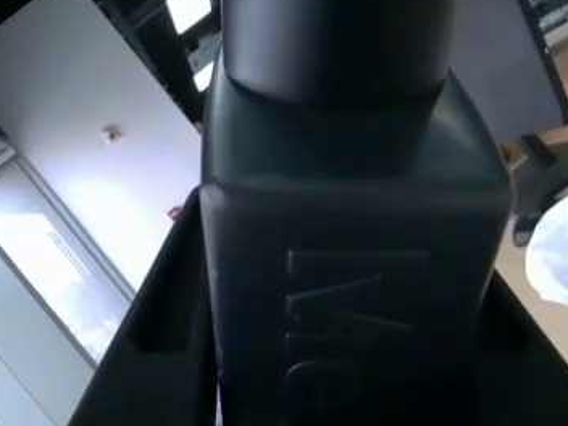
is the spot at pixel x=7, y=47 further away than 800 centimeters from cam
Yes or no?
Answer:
No
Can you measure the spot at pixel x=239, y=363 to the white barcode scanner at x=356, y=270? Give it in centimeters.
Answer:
Not in view
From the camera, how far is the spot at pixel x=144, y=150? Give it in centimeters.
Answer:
320.3 centimeters
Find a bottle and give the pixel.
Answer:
x=349, y=247
